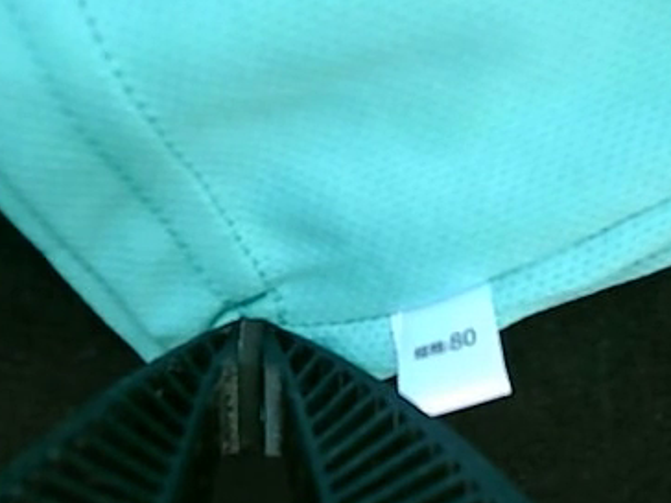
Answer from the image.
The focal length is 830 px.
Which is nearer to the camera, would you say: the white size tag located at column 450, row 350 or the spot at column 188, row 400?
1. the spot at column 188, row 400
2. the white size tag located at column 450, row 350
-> 1
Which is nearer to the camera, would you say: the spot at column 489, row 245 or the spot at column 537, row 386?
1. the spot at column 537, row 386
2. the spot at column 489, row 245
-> 2
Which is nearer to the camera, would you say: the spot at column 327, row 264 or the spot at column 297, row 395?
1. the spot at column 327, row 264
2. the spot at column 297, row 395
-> 2
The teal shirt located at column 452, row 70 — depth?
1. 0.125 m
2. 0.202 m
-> 1
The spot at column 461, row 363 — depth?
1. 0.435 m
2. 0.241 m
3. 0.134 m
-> 3
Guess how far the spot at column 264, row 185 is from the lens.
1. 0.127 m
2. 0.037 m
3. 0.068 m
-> 1
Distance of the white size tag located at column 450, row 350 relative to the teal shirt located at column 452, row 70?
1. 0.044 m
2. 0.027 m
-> 1
